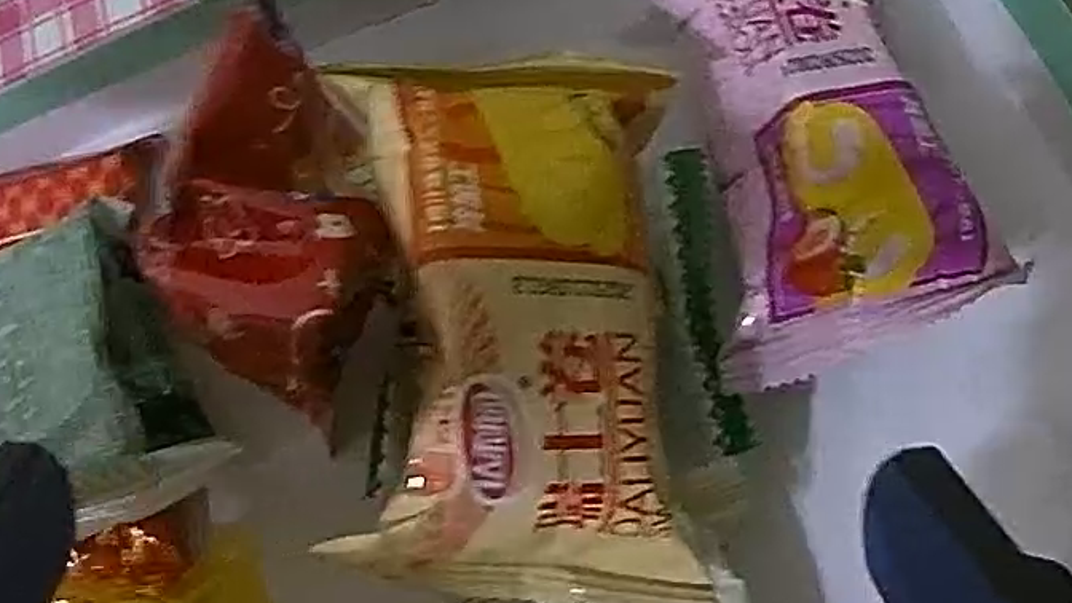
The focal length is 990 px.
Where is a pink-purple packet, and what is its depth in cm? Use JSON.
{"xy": [862, 233], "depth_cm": 17.1}
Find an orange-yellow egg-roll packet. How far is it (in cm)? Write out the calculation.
Position in the image: (508, 174)
Endpoints: (514, 596), (523, 65)
Apparent size = √((523 - 514)² + (596 - 65)²) = 531 px
True size ≈ 9.2 cm
Distance from the camera = focal length · true size / apparent size = 990 · 9.2 / 531 = 17.2 cm
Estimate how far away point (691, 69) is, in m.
0.234
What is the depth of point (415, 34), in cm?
25.0
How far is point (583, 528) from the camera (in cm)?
14.7
